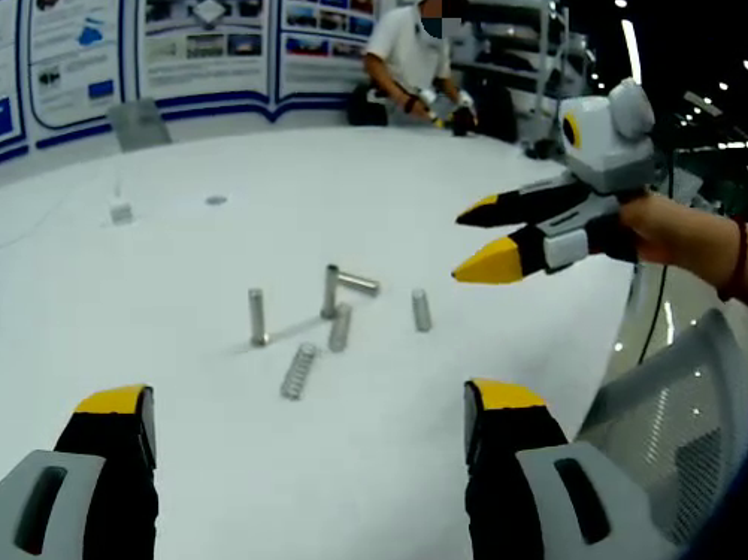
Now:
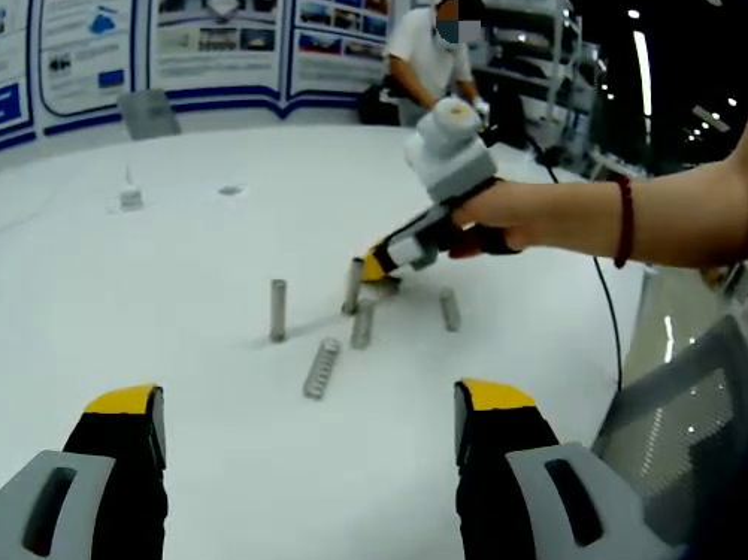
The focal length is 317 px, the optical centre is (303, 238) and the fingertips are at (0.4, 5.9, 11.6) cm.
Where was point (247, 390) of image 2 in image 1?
[230, 393]
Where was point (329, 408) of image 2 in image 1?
[308, 408]
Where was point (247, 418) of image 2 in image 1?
[230, 419]
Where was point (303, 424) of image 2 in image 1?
[284, 425]
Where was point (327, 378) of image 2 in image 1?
[303, 380]
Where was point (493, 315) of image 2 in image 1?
[465, 315]
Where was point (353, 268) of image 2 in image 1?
[328, 274]
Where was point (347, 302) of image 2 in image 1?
[325, 307]
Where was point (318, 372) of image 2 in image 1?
[295, 374]
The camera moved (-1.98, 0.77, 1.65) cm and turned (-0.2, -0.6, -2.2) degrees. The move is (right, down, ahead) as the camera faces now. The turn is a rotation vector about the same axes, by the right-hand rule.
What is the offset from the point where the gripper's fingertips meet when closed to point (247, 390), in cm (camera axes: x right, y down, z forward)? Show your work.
Same point in image 1: (230, 393)
Lens distortion: too large to triangulate
Estimated depth ≈ 21.4 cm
Right of the camera ≈ -4.2 cm
Down from the camera ≈ 11.3 cm
From the fingertips = (right, down, depth) - fingertips = (-4.2, 11.3, 21.4) - (0.4, 5.9, 11.6) = (-4.6, 5.4, 9.8) cm
Between the fingers? no
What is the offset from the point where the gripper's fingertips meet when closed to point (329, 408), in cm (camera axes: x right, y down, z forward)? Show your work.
Same point in image 1: (308, 408)
Lens distortion: too large to triangulate
Estimated depth ≈ 20.4 cm
Right of the camera ≈ 1.9 cm
Down from the camera ≈ 12.2 cm
From the fingertips = (right, down, depth) - fingertips = (1.9, 12.2, 20.4) - (0.4, 5.9, 11.6) = (1.5, 6.3, 8.8) cm
Between the fingers? no
